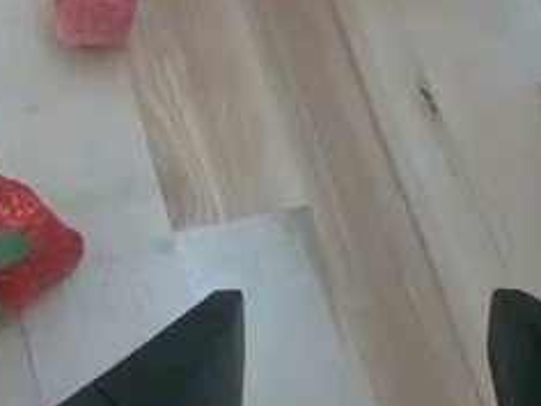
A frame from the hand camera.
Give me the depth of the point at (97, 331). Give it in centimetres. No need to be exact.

Close to 20 cm.

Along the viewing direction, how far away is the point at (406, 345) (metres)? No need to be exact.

It's roughly 0.22 m from the lens.

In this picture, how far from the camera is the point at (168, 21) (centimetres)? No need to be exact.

The depth is 24 cm.

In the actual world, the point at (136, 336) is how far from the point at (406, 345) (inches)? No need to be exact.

Straight line: 3 in.

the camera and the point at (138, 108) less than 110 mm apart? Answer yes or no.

No

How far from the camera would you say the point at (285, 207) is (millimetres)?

Close to 227 mm.

